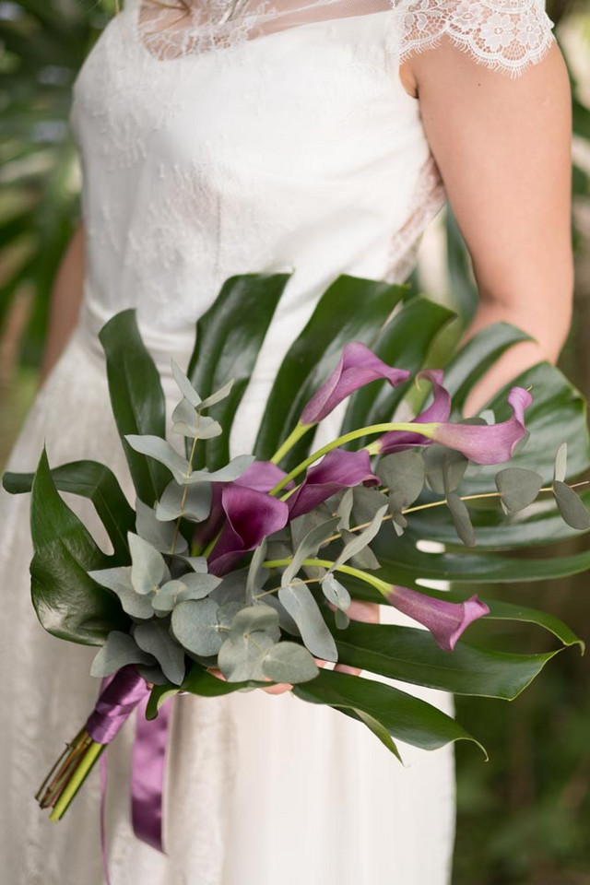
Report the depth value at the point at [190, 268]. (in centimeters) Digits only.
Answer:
140.5
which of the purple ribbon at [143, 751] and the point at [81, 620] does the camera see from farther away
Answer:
purple ribbon at [143, 751]
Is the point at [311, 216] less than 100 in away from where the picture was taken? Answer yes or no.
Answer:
yes
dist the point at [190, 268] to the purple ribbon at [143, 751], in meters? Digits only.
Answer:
0.440
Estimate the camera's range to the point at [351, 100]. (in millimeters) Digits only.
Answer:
1321
